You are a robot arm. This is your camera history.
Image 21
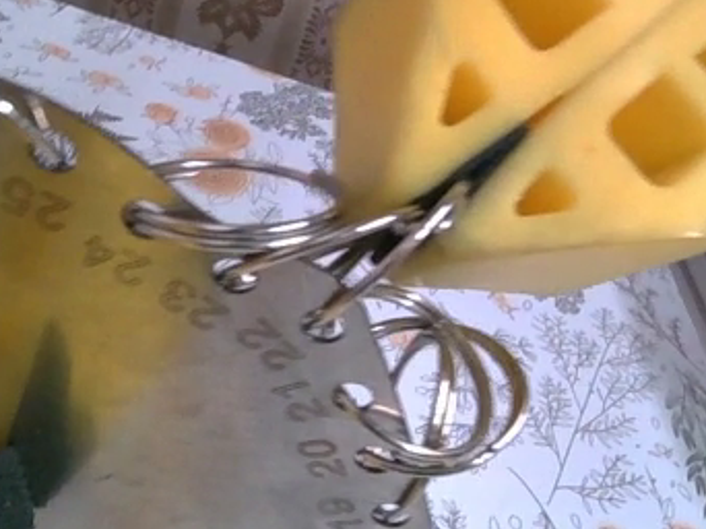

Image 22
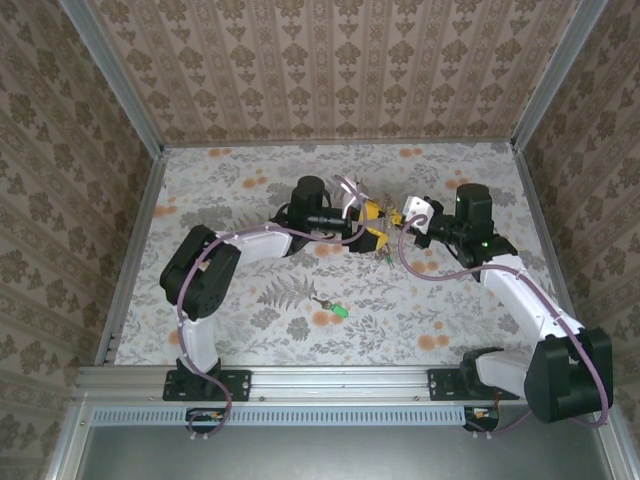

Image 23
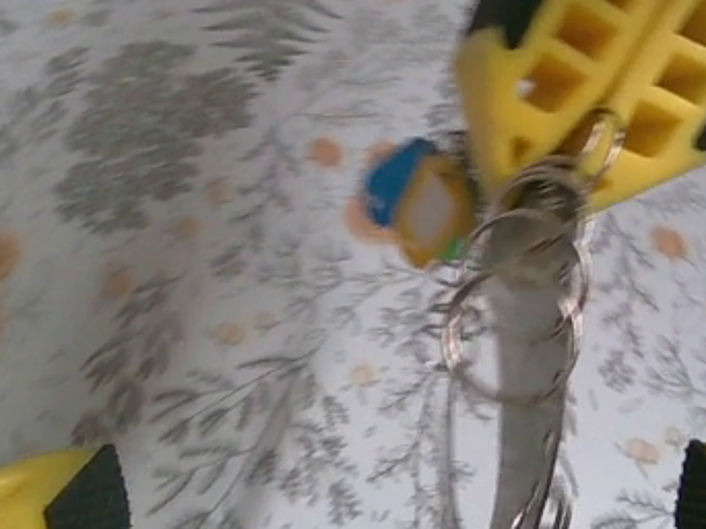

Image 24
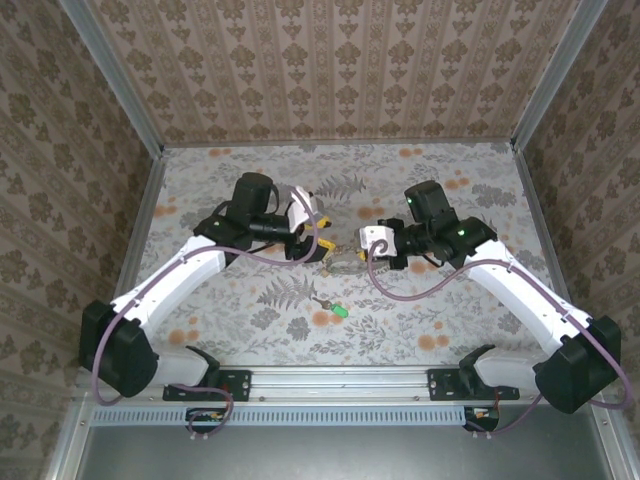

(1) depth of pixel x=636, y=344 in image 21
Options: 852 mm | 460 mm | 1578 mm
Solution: 460 mm
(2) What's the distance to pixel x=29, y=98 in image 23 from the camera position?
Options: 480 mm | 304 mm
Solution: 480 mm
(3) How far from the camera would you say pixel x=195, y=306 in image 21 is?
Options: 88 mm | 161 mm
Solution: 88 mm
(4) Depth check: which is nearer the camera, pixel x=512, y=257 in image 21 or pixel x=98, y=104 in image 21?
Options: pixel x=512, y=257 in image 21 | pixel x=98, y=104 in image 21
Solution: pixel x=512, y=257 in image 21
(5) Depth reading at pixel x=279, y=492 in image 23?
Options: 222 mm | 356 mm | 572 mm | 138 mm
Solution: 356 mm
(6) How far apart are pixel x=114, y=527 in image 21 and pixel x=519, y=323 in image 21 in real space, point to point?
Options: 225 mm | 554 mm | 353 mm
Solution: 353 mm
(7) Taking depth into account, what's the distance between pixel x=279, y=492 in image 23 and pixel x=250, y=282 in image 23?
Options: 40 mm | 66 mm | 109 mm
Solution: 109 mm
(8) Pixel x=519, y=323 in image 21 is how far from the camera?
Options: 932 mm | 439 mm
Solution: 439 mm
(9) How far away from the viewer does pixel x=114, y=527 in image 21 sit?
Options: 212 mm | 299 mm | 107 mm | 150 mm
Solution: 107 mm
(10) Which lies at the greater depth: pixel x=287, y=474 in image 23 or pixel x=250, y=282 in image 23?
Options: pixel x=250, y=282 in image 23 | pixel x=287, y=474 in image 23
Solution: pixel x=250, y=282 in image 23
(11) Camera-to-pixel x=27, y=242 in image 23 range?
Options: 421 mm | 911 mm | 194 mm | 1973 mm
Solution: 421 mm
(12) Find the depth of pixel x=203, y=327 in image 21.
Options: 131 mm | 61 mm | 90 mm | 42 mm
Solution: 90 mm
